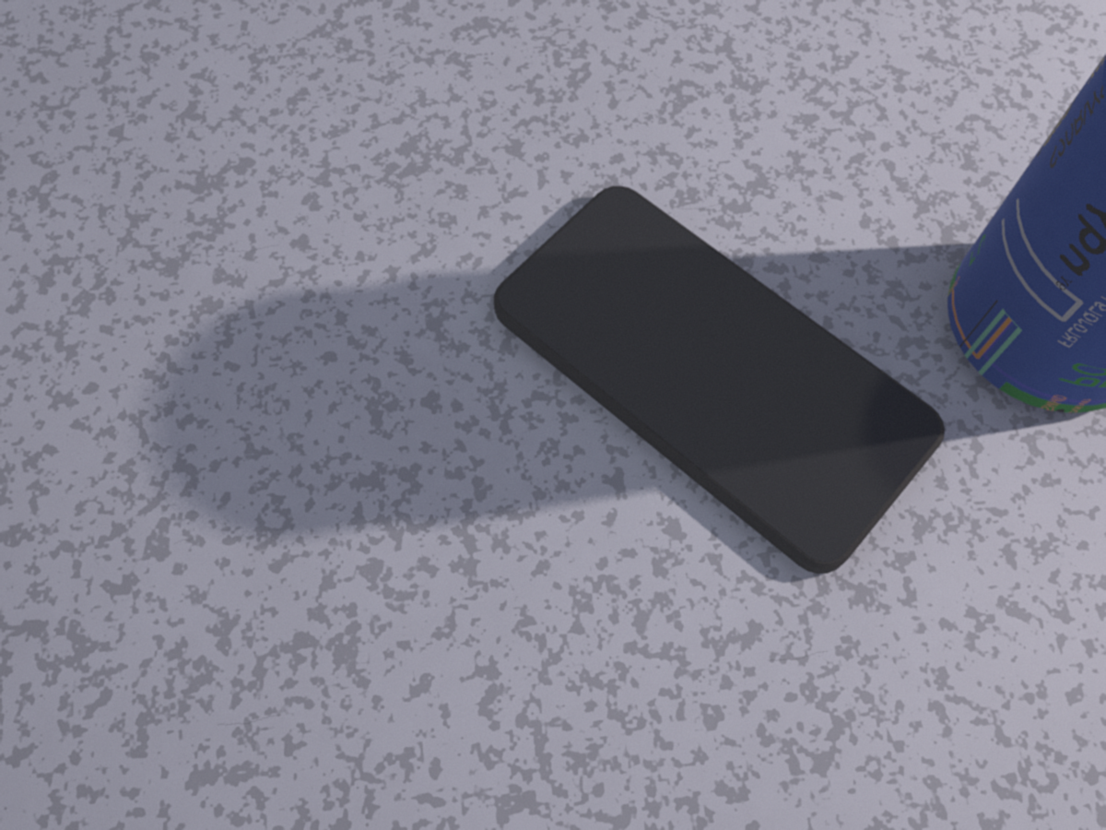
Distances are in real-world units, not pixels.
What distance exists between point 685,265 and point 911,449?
0.10 metres

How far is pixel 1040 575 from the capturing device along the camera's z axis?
1.028 feet

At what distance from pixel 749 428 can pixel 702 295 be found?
0.05m

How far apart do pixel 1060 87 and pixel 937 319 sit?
0.401 feet

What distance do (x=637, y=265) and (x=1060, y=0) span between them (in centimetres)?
22.3

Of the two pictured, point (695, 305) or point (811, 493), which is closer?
point (811, 493)

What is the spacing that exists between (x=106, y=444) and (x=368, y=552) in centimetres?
9.6

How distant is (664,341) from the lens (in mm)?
337

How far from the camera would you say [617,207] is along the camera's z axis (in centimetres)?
35.9

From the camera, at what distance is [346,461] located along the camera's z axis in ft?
1.08

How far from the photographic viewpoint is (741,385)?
0.33 metres

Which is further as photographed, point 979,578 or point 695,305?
point 695,305

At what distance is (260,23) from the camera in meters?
0.40

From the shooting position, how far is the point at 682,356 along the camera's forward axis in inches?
13.18

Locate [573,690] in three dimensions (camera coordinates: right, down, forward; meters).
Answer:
(0.006, 0.082, 0.299)

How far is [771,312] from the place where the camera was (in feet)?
1.12

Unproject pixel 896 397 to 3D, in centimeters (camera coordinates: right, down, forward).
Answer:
(11.3, -0.6, 32.9)

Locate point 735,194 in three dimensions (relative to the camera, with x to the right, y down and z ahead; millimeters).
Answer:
(68, -82, 371)

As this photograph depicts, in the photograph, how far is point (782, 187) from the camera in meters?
0.37

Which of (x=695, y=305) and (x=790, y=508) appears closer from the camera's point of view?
(x=790, y=508)

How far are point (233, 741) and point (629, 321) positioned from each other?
0.18 m
